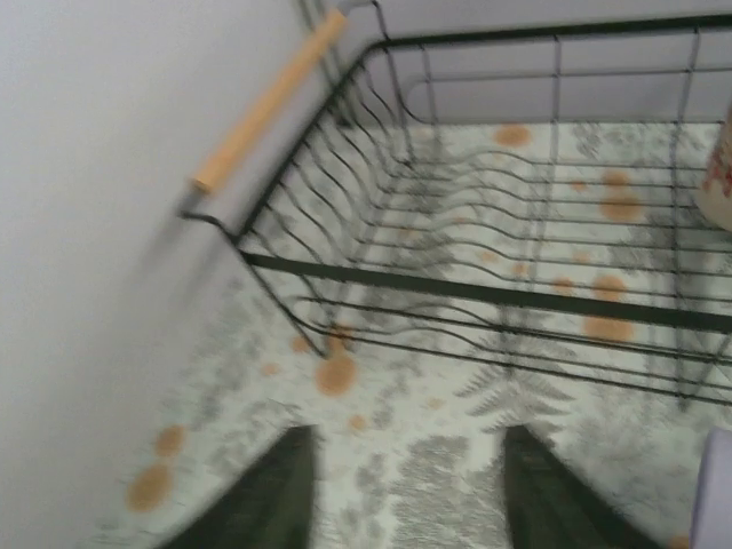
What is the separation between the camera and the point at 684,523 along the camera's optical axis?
0.995 feet

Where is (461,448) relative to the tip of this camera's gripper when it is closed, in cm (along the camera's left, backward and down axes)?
(-6.6, -28.0, 9.9)

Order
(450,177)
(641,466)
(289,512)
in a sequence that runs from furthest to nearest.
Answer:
(450,177)
(641,466)
(289,512)

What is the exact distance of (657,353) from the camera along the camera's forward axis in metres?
0.375

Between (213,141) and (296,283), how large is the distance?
166 millimetres

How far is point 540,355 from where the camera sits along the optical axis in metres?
0.407

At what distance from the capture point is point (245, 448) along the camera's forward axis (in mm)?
426

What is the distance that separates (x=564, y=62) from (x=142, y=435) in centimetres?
61.1

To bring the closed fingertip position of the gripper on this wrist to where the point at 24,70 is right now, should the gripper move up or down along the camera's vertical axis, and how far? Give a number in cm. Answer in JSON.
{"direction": "up", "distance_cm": 16.8}

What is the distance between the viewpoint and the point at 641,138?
0.538 meters

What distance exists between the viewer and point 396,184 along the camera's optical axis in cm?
59.9

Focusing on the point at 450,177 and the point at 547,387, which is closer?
the point at 547,387

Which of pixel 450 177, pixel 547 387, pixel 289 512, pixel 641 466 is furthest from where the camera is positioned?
pixel 450 177

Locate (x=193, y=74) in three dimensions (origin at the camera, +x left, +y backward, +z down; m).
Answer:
(0.161, -0.473, -0.187)

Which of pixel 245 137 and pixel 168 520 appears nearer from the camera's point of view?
pixel 245 137

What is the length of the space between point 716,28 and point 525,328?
306 millimetres

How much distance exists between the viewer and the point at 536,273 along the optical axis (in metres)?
0.460

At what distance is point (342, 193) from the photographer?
0.616 m

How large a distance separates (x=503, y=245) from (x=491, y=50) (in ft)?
0.872

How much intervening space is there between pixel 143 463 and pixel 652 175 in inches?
22.29

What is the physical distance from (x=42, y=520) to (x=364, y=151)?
0.506 m

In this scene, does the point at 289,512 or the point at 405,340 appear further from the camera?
the point at 405,340

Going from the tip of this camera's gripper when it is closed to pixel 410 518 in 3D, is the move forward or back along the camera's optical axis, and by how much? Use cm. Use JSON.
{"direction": "forward", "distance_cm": 25.9}

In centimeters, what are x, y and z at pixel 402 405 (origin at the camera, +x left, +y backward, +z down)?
(-3.1, -41.2, 10.9)

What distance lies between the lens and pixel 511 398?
1.277 ft

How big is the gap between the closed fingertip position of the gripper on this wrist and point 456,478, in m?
0.298

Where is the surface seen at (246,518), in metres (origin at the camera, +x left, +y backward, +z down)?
(0.014, -0.061, 0.030)
